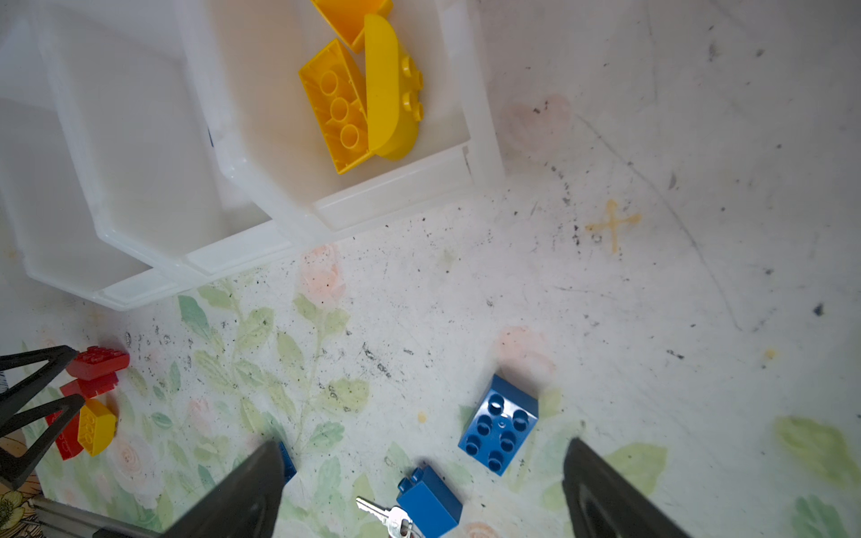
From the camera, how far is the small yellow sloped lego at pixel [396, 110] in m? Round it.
0.16 m
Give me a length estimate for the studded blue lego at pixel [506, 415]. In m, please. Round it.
0.05 m
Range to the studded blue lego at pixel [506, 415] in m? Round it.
0.18 m
